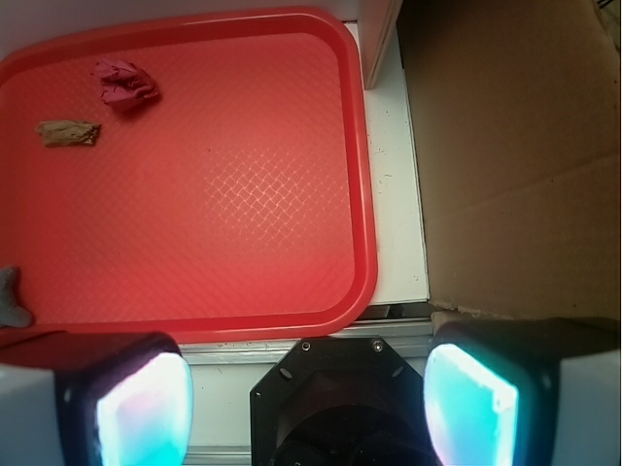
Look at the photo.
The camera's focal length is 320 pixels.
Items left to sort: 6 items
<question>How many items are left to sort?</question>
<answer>6 items</answer>
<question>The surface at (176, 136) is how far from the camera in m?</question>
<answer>0.336 meters.</answer>
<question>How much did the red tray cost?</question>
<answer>I can't tell the tray's price from a photo.</answer>
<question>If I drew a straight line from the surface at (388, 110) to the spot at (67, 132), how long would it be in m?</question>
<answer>0.347 meters.</answer>
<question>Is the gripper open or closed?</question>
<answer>It is open.</answer>
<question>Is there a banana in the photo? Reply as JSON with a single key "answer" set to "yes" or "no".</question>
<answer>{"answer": "no"}</answer>
